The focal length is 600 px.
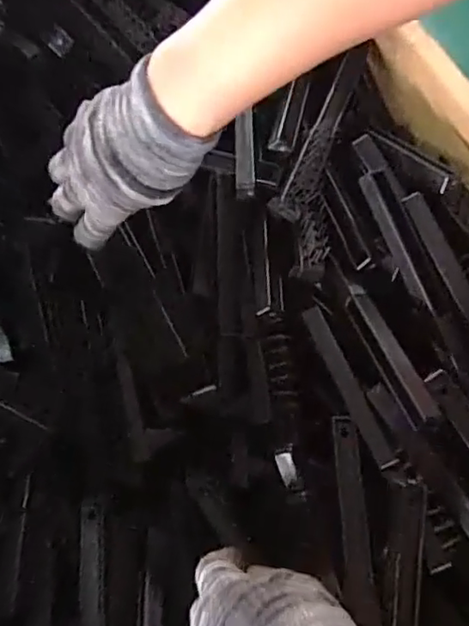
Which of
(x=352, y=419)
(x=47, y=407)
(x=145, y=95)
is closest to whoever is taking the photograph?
(x=145, y=95)

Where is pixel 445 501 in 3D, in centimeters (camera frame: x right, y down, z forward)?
(12.7, 11.3, 36.1)

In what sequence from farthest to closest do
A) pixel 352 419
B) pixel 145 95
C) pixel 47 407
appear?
pixel 47 407, pixel 352 419, pixel 145 95

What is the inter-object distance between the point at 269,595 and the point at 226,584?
0.076ft

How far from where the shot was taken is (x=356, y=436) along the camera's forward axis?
387 millimetres

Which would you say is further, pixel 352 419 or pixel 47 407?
pixel 47 407

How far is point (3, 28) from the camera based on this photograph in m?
0.47

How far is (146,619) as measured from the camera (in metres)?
0.39

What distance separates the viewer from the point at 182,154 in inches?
13.42

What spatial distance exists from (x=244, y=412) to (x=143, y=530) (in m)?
0.11

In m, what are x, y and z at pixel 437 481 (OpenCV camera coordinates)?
(0.124, 0.102, 0.365)

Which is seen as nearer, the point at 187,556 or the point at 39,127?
the point at 187,556

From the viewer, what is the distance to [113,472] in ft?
1.43

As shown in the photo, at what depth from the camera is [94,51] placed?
488 millimetres

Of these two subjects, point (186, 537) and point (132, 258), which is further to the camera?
point (132, 258)

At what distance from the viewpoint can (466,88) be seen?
14.62 inches

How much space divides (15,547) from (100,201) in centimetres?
23.4

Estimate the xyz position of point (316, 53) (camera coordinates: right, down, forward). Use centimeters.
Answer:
(4.2, -13.2, 30.0)

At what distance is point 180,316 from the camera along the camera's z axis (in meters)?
0.45

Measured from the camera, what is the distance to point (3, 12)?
1.568ft

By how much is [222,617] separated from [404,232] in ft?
0.87

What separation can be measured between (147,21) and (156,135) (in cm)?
21.7

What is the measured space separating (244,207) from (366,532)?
236 millimetres
